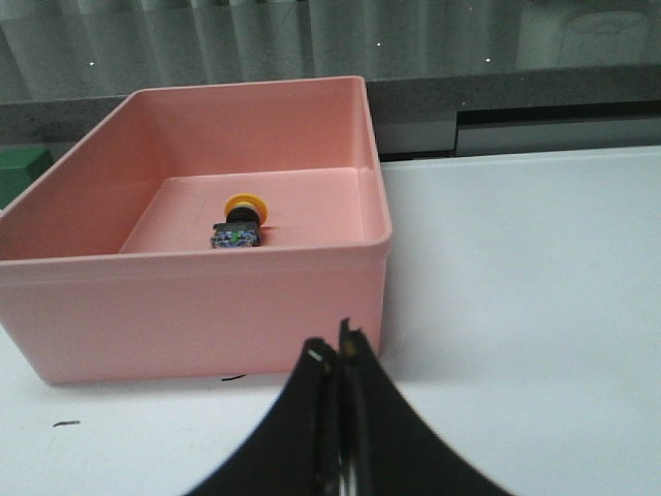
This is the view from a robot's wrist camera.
fingertips → the pink bin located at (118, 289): 0.202 meters
